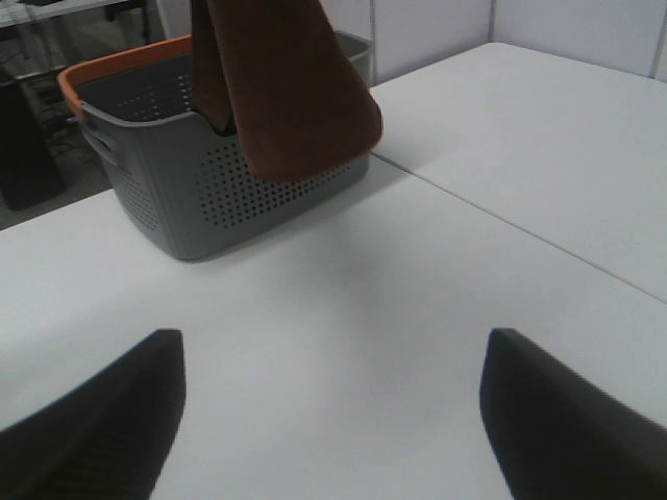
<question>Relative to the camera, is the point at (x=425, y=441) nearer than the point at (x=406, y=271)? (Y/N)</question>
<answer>Y</answer>
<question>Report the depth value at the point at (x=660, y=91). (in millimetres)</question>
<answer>~932 mm</answer>
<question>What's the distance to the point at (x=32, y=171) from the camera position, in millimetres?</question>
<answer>~2144 mm</answer>
